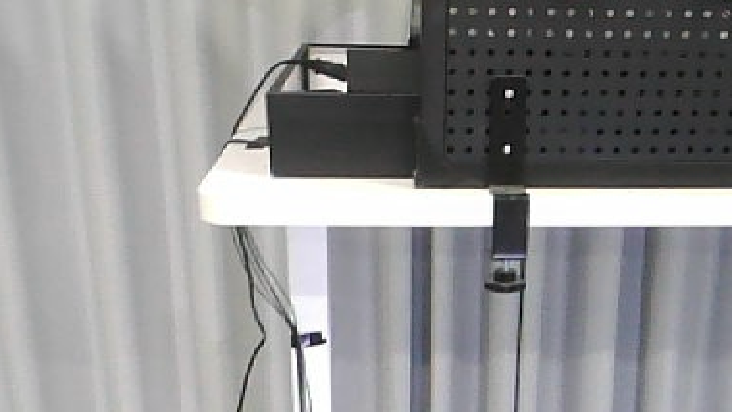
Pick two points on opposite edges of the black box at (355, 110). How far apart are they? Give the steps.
True span: about 12.8 cm
Endpoints: (266, 110), (417, 110)
Apparent span = 417 - 266 = 151 px
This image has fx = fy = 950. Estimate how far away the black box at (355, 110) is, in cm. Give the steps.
Distance = focal length * true span / apparent span = 950 * 12.8 / 151 = 80.5 cm
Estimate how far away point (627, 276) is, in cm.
160.9
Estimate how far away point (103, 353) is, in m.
1.617
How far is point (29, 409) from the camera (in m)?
1.611
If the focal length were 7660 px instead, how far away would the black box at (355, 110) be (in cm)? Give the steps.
Distance = focal length * true span / apparent span = 7660 * 12.8 / 151 = 649.3 cm
